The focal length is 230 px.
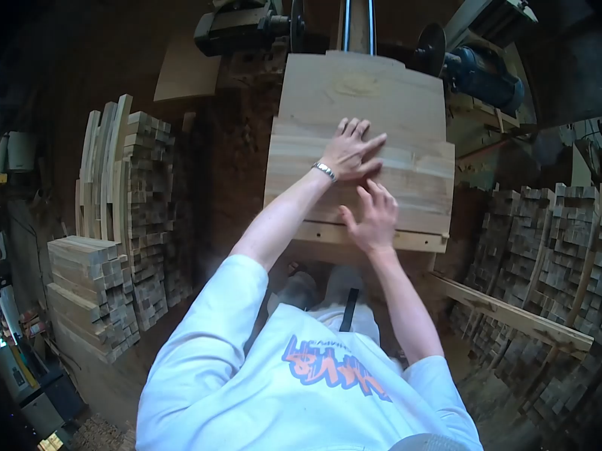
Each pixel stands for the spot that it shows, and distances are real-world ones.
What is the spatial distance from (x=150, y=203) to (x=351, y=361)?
0.963m

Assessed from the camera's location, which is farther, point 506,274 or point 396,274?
point 506,274

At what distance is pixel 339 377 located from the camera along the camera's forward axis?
236mm

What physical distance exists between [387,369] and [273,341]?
19.4cm

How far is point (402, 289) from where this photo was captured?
396 millimetres

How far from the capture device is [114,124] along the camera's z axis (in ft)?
2.116

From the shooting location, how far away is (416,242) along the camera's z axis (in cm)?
49.7

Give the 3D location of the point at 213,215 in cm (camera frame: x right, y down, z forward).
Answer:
(-52.8, -5.9, 132.0)

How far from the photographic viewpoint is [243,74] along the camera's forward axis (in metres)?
0.868

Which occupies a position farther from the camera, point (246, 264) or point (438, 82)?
point (438, 82)

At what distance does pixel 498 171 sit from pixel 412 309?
1.313 m

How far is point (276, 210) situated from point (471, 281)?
1.315 meters

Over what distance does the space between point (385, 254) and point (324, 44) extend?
0.919 metres

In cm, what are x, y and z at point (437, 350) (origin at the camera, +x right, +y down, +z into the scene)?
(23.7, 22.0, 31.0)

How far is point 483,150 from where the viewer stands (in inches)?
46.32

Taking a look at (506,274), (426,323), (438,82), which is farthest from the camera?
(506,274)

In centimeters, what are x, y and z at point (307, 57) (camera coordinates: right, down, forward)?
(1.1, -45.8, 50.8)

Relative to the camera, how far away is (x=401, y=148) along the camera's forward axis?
47.7 cm

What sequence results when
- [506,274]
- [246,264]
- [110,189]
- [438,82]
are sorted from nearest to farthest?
[246,264], [438,82], [110,189], [506,274]

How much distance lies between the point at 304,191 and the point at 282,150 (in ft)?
0.540

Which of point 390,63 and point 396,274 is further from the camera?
point 390,63

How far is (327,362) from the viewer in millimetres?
258

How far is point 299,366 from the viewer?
0.246 m
